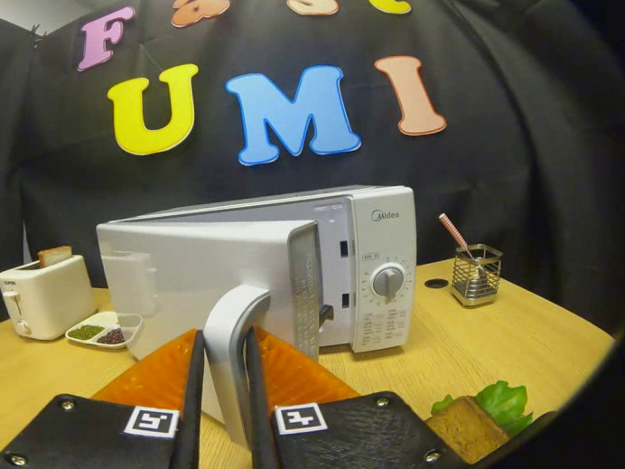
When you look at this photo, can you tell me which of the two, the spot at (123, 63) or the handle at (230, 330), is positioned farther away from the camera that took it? The spot at (123, 63)
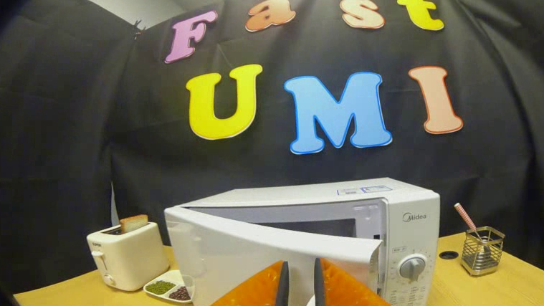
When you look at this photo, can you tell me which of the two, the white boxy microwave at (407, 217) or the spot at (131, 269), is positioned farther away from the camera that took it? The spot at (131, 269)
